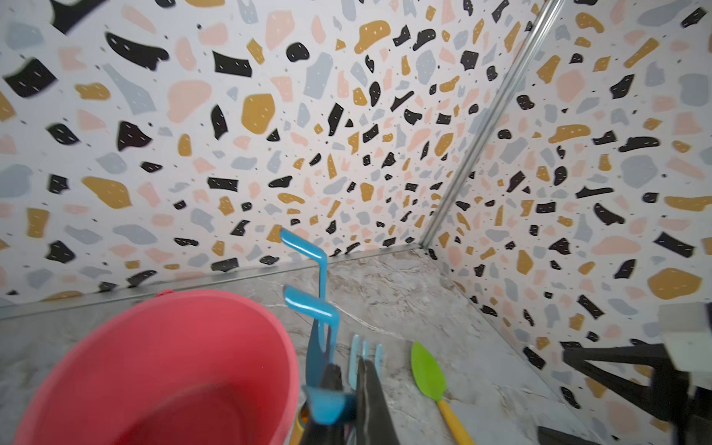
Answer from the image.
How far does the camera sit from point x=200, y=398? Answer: Approximately 359 mm.
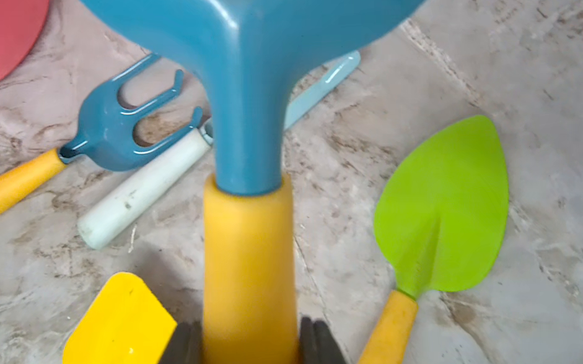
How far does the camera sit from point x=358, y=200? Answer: Approximately 288 mm.
